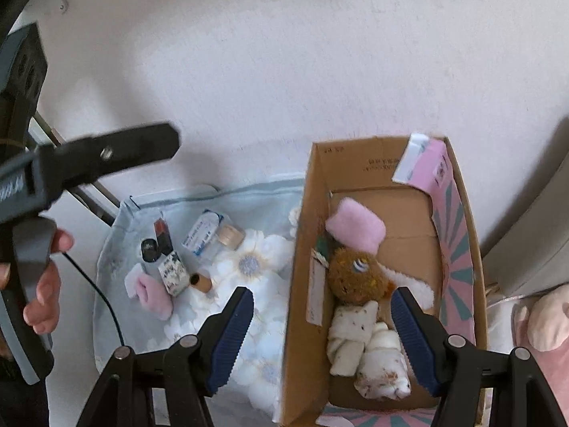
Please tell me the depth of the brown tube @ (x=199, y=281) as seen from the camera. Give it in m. The camera is 0.314 meters from the brown tube @ (x=199, y=281).
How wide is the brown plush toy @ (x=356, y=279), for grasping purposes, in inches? About 2.2 inches.
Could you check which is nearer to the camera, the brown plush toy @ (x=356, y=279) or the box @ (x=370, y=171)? That's the brown plush toy.
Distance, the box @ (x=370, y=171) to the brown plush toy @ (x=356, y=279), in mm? ~151 millimeters
